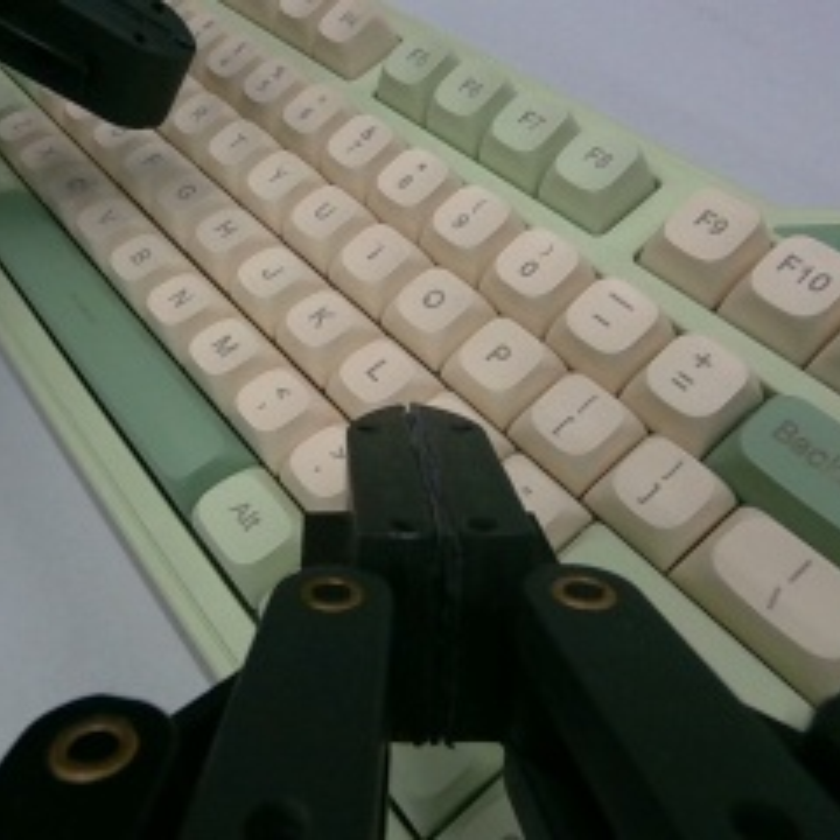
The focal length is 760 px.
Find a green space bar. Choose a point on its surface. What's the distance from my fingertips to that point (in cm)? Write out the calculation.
Where the fingertips would meet: at (401, 463), depth ≈ 11.2 cm
Green space bar: at (187, 442), depth ≈ 15.2 cm
Ahead = object depth - fingertip depth = 15.2 - 11.2 = 4.0 cm
Right of the fingertips ≈ -3.9 cm
Down from the fingertips ≈ -0.2 cm
Total distance = √(ahead² + right² + down²) = √(4.0² + (-3.9)² + (-0.2)²) = 5.6 cm
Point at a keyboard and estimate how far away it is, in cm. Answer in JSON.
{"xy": [771, 393], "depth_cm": 13.3}
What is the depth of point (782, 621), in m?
0.110
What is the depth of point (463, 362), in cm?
14.6
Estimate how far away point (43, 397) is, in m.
0.174
